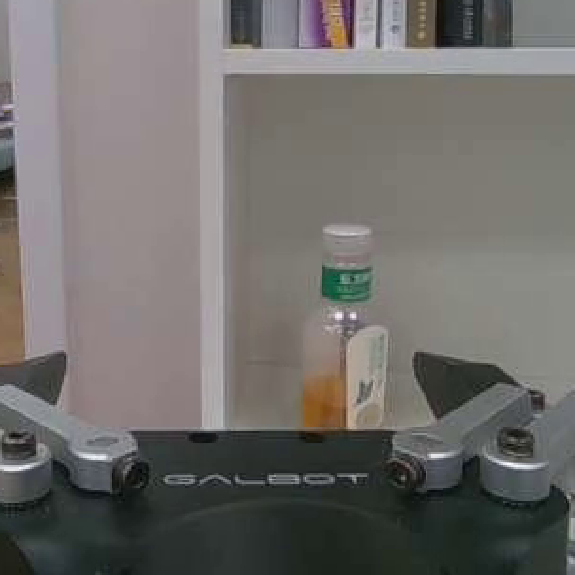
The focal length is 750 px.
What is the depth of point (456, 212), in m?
0.785
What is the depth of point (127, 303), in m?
0.860
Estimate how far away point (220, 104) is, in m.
0.556
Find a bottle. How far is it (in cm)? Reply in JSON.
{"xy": [345, 347], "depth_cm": 58.7}
